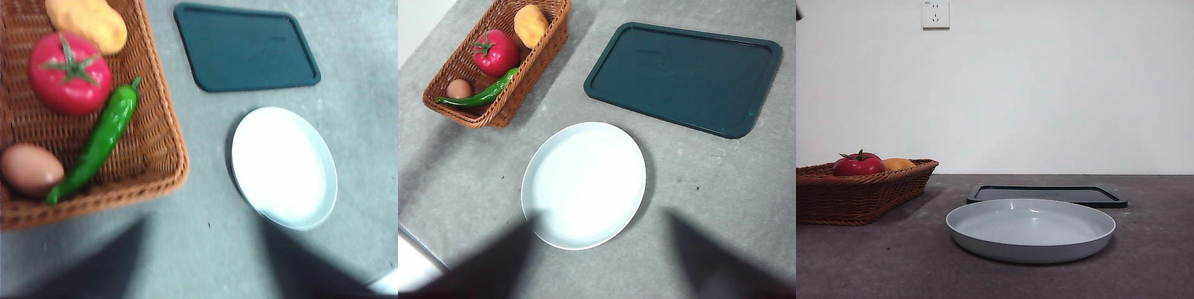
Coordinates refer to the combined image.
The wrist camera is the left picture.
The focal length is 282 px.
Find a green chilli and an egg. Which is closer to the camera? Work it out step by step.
Green chilli: at (99, 143), depth: about 31.0 cm
Egg: at (30, 168), depth: about 26.3 cm
Depths: 26.3 < 31.0
Answer: egg
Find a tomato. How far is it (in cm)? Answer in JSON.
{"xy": [68, 74], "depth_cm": 27.8}
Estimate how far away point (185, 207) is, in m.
0.357
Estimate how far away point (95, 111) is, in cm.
34.6
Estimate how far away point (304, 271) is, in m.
0.076
